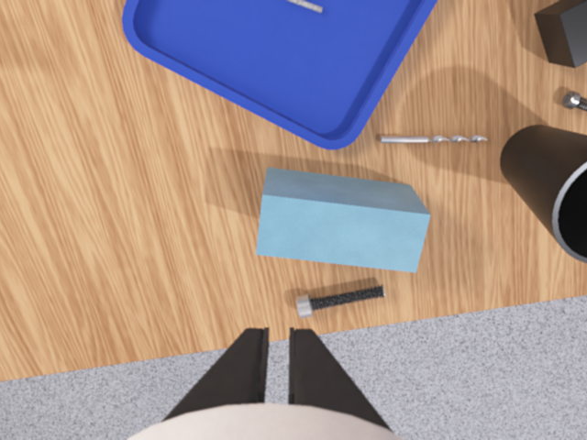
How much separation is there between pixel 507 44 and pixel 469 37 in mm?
27

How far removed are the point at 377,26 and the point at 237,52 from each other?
0.10 m

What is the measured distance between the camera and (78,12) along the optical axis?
33.3 cm

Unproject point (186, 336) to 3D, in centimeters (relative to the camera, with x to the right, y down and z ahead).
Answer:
(-9.2, 10.1, 43.3)

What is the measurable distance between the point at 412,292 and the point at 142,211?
0.23m

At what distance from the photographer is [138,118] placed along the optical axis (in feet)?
1.18

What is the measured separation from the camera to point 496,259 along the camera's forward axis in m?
0.40

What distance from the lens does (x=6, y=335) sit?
0.43m

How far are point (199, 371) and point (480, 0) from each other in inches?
48.34

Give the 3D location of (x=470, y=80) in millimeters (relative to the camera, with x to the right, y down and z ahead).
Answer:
(124, -98, 349)

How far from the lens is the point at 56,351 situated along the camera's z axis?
1.441 ft

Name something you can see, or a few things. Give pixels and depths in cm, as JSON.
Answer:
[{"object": "bolt", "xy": [335, 301], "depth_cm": 40.5}, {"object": "block", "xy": [341, 220], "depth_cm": 32.5}]

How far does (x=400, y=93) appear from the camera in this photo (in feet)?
1.16

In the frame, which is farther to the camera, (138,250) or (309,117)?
(138,250)

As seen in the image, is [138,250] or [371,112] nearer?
[371,112]

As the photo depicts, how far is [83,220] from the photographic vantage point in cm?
39.1

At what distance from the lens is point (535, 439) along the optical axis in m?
1.45
